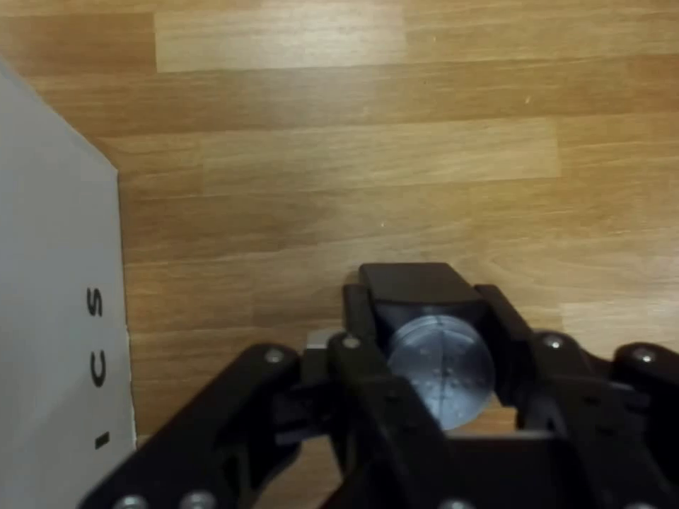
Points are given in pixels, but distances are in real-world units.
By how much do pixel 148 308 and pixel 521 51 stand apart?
190 millimetres

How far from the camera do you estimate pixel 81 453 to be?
0.478 ft

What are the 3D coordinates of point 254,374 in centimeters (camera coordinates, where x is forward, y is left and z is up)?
(11.2, 1.8, -2.6)

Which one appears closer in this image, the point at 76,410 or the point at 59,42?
the point at 76,410

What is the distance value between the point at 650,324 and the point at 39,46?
27.5 centimetres

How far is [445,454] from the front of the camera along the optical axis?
82 millimetres

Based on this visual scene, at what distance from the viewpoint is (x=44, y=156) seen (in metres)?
0.141

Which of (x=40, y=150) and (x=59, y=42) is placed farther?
(x=59, y=42)

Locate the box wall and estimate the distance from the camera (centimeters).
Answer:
(32, 282), 12.7 centimeters

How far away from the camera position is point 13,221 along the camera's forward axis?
12.1cm

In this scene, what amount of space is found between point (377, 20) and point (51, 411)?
0.191 metres

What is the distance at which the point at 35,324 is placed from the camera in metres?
0.126

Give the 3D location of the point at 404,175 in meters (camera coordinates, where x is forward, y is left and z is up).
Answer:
(0.215, -0.027, 0.033)

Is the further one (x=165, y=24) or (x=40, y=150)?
(x=165, y=24)

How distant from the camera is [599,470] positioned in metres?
0.078

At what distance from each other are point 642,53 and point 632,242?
3.39 inches

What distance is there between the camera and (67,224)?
0.152 metres

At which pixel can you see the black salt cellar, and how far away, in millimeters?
[414,282], 164 millimeters

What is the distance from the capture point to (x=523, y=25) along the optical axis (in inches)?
9.05
